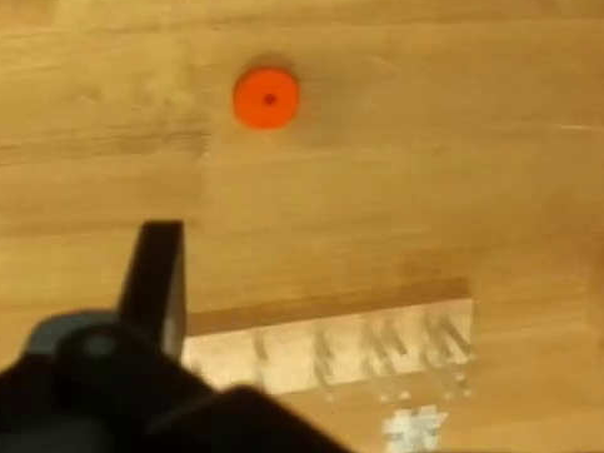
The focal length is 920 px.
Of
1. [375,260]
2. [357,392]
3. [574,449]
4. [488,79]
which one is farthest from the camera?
[574,449]

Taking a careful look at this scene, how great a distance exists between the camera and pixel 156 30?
487 millimetres

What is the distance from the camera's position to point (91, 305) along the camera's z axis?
1.816 ft

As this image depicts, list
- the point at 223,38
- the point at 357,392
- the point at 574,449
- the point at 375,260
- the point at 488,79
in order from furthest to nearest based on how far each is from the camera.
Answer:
the point at 574,449 → the point at 357,392 → the point at 375,260 → the point at 488,79 → the point at 223,38

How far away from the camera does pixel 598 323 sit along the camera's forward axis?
2.237 feet

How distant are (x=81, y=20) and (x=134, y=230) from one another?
0.428 ft

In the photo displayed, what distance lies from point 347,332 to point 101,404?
50.5 cm

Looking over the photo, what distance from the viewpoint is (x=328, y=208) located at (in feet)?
1.87

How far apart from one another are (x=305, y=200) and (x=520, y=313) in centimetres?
19.2

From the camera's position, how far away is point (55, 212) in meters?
0.52

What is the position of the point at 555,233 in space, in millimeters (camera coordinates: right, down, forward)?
(171, 4, 632)

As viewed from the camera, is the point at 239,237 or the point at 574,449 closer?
the point at 239,237

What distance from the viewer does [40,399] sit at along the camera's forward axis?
0.369 feet

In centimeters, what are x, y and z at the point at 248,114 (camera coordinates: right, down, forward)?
(-3.1, -6.4, 51.5)

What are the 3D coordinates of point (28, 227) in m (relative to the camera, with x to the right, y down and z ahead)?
(-0.156, 0.000, 0.518)

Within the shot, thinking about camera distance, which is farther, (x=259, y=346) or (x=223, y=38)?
(x=259, y=346)

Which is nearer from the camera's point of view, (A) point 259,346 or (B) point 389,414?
(A) point 259,346

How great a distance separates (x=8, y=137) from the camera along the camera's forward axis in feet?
1.61

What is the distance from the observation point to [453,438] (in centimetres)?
69.3

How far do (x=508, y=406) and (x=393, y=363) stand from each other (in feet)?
0.39

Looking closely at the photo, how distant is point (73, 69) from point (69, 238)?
0.10 m

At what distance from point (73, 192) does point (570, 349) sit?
0.38m

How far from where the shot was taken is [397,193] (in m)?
0.58
